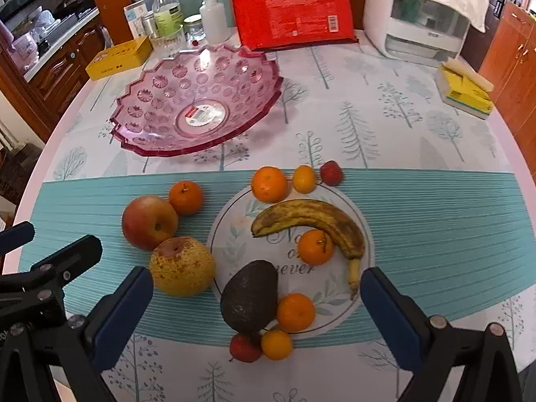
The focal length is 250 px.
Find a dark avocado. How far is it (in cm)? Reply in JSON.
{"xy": [250, 296], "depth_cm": 22.3}
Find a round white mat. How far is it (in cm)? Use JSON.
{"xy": [337, 306], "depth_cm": 24.9}
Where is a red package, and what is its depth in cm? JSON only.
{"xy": [292, 15], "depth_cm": 42.7}
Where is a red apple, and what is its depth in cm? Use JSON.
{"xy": [150, 222], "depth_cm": 25.9}
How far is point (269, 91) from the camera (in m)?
0.336
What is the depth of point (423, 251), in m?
0.266
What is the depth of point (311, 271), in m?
0.272
